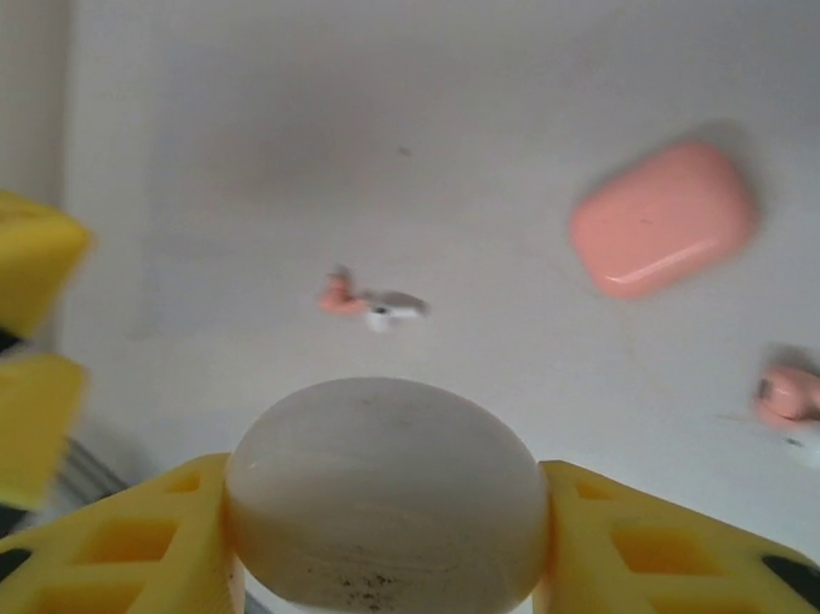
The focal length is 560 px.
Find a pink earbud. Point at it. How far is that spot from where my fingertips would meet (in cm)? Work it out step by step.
Where the fingertips would meet: at (393, 491), depth: about 9.4 cm
Pink earbud: at (792, 395), depth: about 18.2 cm
Ahead = object depth - fingertip depth = 18.2 - 9.4 = 8.8 cm
Right of the fingertips: about 13.3 cm
Down from the fingertips: about 0.0 cm
Straight-line distance = sqrt(ahead^2 + right^2 + down^2) = sqrt(8.8^2 + 13.3^2 + 0.0^2) = 15.9 cm
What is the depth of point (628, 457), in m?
0.22
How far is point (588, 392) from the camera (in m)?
0.23
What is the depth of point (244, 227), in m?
0.38
